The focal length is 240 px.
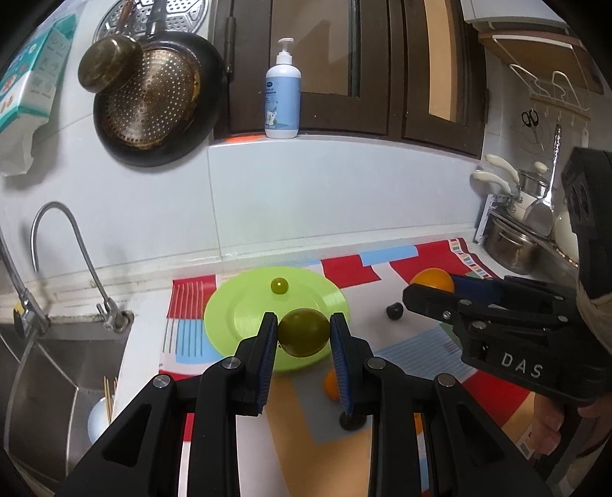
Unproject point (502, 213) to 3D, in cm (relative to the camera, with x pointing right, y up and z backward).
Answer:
(57.3, 13.4, -48.8)

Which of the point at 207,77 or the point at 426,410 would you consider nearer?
the point at 426,410

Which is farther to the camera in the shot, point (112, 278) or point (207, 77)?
point (112, 278)

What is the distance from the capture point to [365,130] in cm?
44.0

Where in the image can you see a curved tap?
(80, 243)

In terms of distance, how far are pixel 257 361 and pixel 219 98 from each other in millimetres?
356

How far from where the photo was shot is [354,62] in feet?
1.185

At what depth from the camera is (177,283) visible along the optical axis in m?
0.394

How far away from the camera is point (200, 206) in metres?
0.368

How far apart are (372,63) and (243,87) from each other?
27.8cm

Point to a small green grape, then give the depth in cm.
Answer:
(279, 286), 39.4 cm

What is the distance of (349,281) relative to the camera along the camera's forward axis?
44.3 cm

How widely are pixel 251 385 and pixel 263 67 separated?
0.470m

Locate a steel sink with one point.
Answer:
[50, 367]

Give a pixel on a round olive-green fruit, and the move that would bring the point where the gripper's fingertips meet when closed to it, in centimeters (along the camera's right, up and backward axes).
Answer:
[304, 332], offset (0.1, -0.2, 1.4)

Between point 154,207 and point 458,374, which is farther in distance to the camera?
point 154,207

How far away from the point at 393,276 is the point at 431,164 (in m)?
0.272

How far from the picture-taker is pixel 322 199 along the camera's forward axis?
42.7cm

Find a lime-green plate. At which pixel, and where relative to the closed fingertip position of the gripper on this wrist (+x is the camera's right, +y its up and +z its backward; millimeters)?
(237, 310), offset (-105, -46, -230)

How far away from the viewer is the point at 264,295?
394mm

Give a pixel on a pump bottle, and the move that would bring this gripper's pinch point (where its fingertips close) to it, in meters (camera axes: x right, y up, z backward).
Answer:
(282, 94), offset (-0.034, 0.301, -0.180)

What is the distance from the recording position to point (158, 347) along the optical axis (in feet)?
0.956

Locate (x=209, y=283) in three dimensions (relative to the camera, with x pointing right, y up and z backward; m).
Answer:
(-0.172, -0.043, -0.406)
